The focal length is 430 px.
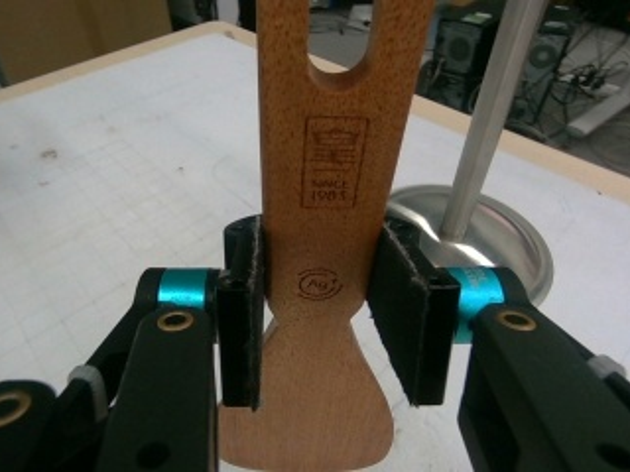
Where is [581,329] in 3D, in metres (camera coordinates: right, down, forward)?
(0.172, 0.061, 0.294)

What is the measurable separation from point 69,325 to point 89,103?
1.157 feet

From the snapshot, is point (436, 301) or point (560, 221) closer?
point (436, 301)

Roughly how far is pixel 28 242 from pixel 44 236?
13 mm

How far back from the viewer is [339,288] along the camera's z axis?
0.097m

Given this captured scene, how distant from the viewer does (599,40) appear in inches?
91.01

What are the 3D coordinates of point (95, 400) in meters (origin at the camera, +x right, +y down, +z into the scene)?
(-0.033, 0.025, 0.061)

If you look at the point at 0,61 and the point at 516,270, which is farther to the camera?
the point at 0,61

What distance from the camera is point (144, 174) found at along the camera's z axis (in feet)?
1.351

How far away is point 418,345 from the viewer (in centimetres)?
7.6

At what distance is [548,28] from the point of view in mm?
1529

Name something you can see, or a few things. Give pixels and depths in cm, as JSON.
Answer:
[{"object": "slotted blade", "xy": [319, 185], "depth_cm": 8.4}]

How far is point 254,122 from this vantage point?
48.2cm

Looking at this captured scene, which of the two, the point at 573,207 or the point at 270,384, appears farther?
the point at 573,207

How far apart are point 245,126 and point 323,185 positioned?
417 millimetres

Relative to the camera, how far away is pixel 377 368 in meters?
0.269

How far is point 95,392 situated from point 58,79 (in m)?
0.700

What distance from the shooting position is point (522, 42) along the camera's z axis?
22.8 cm
